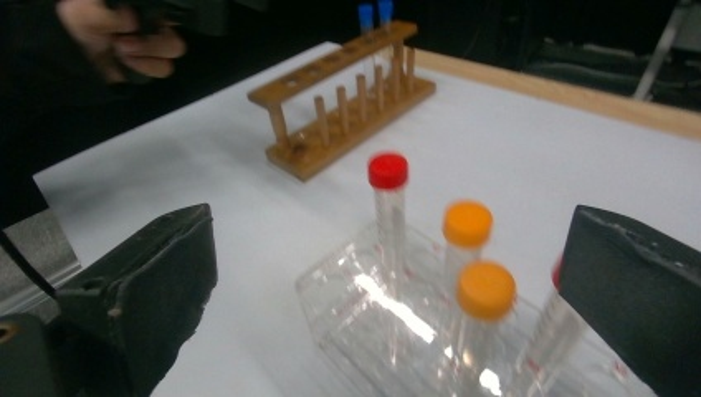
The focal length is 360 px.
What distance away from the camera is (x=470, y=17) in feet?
4.787

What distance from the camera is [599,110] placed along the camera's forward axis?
455mm

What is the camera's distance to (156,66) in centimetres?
32.6

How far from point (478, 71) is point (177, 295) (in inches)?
23.31

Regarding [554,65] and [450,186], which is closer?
[450,186]

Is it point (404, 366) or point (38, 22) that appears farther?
point (38, 22)

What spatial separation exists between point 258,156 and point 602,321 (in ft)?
1.281

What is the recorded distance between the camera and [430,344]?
0.171 m

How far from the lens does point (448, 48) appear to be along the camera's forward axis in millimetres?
1578

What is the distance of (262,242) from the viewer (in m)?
0.323

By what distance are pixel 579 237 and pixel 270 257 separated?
26.1cm

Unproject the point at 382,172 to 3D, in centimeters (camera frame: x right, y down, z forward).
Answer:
(1.6, -1.2, 17.8)

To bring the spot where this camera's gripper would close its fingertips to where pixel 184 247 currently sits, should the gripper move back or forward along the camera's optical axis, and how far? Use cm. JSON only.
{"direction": "back", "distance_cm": 3.9}

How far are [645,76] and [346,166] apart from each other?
5.261 feet

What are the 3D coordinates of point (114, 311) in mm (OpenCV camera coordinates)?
(-36, 17, 54)

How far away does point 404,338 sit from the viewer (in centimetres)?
17.5

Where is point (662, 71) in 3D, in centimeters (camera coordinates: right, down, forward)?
(139.3, -56.2, 159.4)

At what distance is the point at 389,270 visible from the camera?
0.203 meters

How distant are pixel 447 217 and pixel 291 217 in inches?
8.19

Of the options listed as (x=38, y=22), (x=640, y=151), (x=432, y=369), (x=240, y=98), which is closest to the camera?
(x=432, y=369)

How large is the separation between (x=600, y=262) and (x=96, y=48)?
15.16 inches

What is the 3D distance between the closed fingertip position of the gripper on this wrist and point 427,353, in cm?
9.1

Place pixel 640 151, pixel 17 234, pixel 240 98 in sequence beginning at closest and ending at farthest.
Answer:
pixel 640 151 < pixel 240 98 < pixel 17 234

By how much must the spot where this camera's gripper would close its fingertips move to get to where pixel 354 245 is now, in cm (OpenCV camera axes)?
(-0.6, 2.2, 10.2)

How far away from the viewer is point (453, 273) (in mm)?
175

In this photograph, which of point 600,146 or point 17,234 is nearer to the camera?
point 600,146

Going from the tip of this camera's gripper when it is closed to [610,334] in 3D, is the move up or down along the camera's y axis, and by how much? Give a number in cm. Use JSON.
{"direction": "down", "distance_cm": 2.2}
